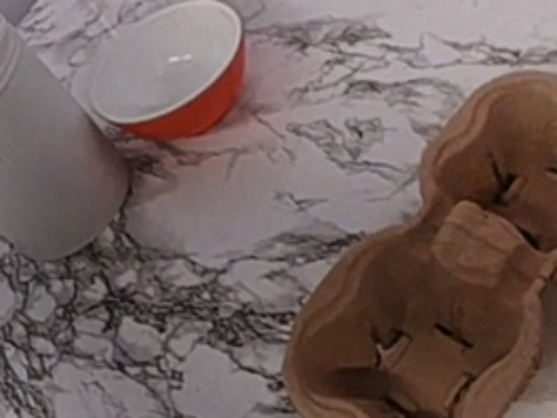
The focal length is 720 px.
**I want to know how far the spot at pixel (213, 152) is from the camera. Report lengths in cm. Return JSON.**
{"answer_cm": 50}

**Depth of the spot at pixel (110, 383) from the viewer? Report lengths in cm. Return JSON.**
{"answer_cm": 42}

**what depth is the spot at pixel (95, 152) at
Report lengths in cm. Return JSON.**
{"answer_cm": 48}

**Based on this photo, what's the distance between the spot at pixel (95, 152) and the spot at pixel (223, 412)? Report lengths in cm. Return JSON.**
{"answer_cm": 20}

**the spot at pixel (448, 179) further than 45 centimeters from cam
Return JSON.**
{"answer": false}

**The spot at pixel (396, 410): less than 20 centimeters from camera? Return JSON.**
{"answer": false}

